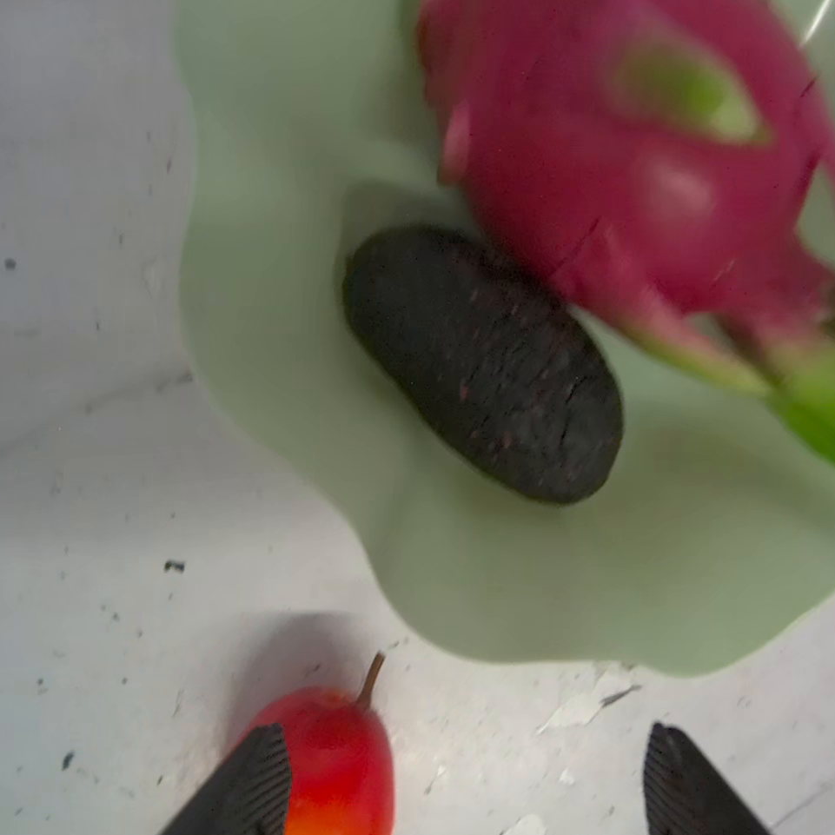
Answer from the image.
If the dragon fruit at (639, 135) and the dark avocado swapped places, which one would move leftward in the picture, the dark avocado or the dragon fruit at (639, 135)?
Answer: The dragon fruit.
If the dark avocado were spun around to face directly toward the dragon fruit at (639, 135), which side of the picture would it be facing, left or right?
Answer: Right.
